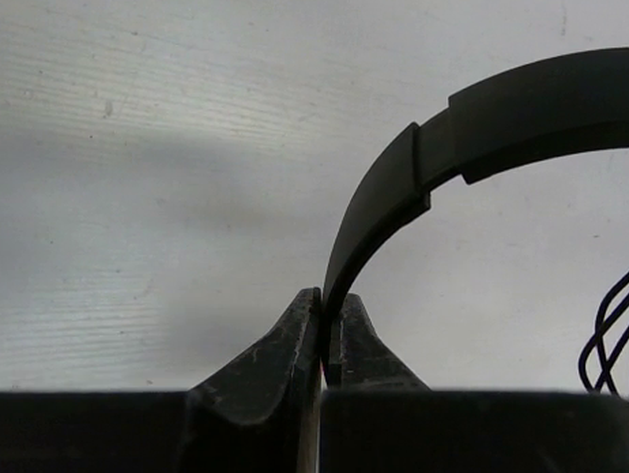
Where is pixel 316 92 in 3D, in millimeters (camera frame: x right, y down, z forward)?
(2, -89, 331)

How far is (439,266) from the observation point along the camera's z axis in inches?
15.62

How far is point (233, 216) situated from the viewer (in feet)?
1.052

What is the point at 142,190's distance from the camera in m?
0.296

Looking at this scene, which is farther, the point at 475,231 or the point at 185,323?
the point at 475,231

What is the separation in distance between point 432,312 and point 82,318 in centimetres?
24.0

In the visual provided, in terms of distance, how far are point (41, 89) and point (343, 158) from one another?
0.172 metres

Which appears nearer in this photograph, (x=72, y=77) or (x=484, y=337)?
(x=72, y=77)

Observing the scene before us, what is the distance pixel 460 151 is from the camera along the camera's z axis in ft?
0.295

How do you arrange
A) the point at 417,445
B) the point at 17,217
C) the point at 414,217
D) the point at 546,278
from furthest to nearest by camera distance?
the point at 546,278 > the point at 17,217 > the point at 414,217 > the point at 417,445

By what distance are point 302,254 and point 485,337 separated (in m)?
0.185

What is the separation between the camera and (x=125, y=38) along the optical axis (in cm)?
28.1

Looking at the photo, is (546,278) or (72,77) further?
(546,278)

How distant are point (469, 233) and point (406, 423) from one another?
15.34 inches

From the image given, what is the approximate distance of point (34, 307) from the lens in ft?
0.922

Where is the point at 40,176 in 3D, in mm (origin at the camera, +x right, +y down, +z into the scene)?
(-135, -30, 273)

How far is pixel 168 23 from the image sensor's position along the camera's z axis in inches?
11.34

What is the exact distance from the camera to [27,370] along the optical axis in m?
0.284

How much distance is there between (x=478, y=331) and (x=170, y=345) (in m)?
0.244

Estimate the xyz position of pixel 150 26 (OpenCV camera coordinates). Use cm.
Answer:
(-8.5, -10.9, 28.5)

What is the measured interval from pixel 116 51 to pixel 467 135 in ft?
0.785

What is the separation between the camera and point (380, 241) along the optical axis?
103 mm

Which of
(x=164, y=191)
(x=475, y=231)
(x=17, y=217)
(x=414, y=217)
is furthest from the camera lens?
(x=475, y=231)
